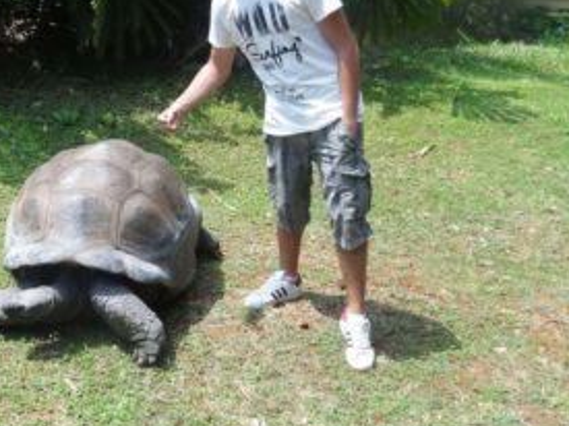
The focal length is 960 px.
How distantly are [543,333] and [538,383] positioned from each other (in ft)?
1.32

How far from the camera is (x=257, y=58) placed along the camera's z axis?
3.71 meters

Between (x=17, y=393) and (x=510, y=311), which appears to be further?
(x=510, y=311)

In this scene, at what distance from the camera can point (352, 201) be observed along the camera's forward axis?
3.68 metres

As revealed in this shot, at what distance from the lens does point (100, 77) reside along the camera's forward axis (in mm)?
7151

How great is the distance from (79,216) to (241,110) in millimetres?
3092

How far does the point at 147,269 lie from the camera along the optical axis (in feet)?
12.6

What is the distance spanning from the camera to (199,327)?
13.5 feet

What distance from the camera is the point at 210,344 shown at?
13.1ft

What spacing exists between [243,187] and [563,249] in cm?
172

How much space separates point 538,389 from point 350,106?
1328 millimetres

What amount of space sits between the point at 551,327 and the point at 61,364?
6.88ft

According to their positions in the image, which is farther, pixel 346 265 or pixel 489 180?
pixel 489 180

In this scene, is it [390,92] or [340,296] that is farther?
[390,92]

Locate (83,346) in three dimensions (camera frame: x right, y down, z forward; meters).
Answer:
(-0.83, 0.55, 3.91)

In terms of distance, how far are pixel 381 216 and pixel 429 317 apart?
1.11m

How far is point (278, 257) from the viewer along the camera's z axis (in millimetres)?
4736

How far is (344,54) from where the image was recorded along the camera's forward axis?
3550 mm

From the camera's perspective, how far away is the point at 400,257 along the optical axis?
16.1 feet

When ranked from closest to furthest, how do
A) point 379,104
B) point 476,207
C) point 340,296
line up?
point 340,296 < point 476,207 < point 379,104

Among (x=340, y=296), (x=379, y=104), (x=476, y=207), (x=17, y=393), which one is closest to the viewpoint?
(x=17, y=393)

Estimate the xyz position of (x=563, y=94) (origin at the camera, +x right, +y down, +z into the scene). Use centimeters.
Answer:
(206, -90, 767)

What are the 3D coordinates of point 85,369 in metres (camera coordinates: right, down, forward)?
(-0.79, 0.63, 3.77)
